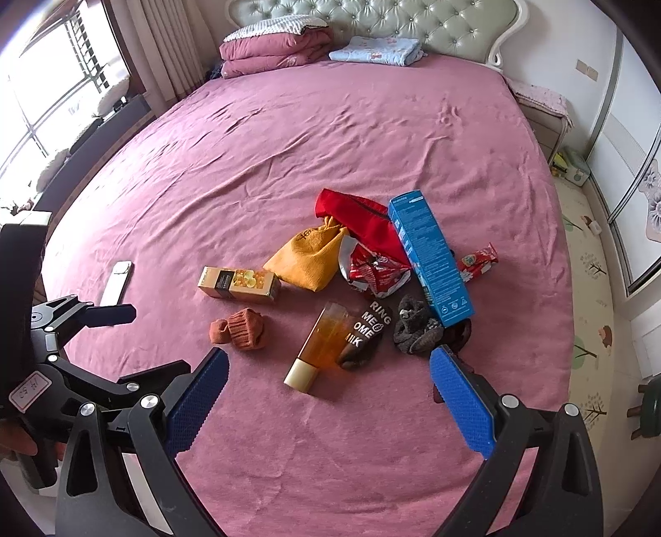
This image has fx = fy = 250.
### Depth to pixel (331, 446), please. No need to be exact.
~26 cm

### I'm wondering how far pixel (137, 174) is from pixel (356, 84). No need to be exact.
~91 cm

### Which is the more distant of pixel (535, 274) and pixel (352, 453)?
pixel (535, 274)

### Compute the depth of pixel (137, 174) in camera coordinates. No need to be exact.
~69 cm

### Which is farther out, pixel (403, 472) or pixel (348, 303)?
pixel (348, 303)

### Find the depth of pixel (356, 84). No need to be exact.
~78 cm

### Compute the norm of the vector from pixel (348, 303) to pixel (403, 472). No need to be exact.
~24 cm

